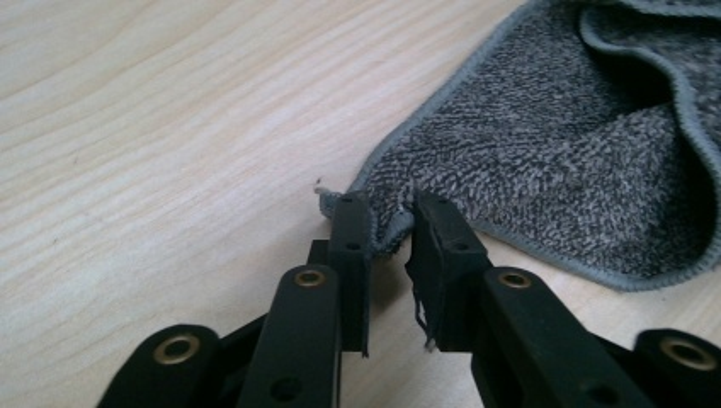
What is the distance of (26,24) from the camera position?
0.14m

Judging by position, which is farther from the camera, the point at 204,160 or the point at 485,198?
the point at 204,160

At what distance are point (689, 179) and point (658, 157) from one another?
0.01 meters

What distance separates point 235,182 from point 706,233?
0.14m

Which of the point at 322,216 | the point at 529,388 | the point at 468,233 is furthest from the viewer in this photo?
the point at 322,216

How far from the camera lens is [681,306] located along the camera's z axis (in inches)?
4.83

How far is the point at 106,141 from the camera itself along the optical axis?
12.6 cm

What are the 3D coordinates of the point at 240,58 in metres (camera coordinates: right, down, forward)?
(-0.047, -0.057, 0.144)

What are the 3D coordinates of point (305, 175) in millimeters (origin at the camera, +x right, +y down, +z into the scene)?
(-19, -10, 128)

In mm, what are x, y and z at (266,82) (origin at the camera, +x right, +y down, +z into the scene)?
(-36, -47, 141)

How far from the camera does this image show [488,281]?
0.07 m

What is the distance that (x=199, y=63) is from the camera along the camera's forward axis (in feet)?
0.47

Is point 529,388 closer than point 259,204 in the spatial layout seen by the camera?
Yes

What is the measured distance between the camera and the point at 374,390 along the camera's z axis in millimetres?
106

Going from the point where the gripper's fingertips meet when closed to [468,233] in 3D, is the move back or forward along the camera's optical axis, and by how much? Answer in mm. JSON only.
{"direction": "back", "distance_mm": 34}

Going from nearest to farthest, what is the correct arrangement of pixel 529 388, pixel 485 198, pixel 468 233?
pixel 529 388 → pixel 468 233 → pixel 485 198

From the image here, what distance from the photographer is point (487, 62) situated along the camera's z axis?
5.57 inches

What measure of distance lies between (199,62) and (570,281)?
15.0cm

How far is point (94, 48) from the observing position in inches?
5.50

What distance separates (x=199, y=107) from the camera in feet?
0.44

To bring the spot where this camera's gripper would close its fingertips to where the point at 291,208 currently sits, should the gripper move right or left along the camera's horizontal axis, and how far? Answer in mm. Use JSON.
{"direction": "left", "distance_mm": 33}

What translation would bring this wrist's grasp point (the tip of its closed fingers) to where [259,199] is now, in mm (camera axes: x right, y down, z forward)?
(-44, -9, 10)

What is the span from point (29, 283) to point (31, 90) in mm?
71

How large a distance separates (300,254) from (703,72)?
0.15 metres

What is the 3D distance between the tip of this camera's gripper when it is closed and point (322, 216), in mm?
25

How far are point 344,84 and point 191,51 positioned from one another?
0.06 meters

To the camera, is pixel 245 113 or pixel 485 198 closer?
pixel 485 198
